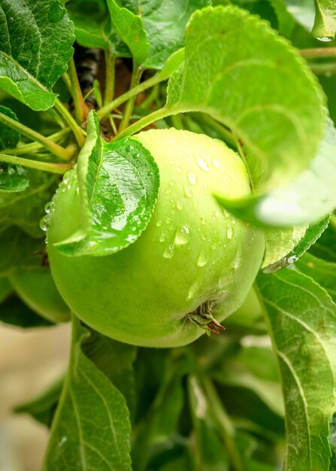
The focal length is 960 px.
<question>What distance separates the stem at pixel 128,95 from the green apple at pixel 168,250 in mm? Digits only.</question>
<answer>64</answer>
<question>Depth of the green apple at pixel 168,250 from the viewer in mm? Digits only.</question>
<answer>273</answer>
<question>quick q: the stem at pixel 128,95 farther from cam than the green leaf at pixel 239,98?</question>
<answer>yes</answer>
